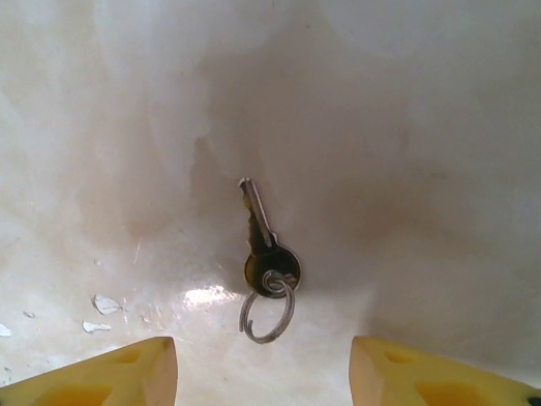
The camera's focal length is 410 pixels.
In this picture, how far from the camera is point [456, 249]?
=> Close to 8.7 centimetres.
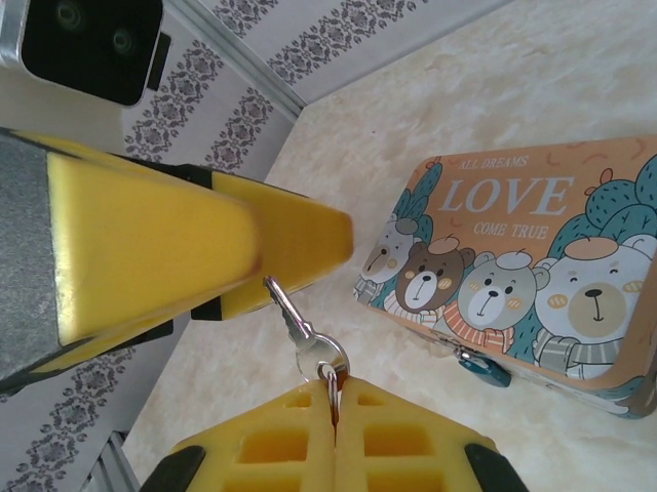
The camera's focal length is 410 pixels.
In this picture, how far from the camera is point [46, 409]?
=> Close to 63.1 centimetres.
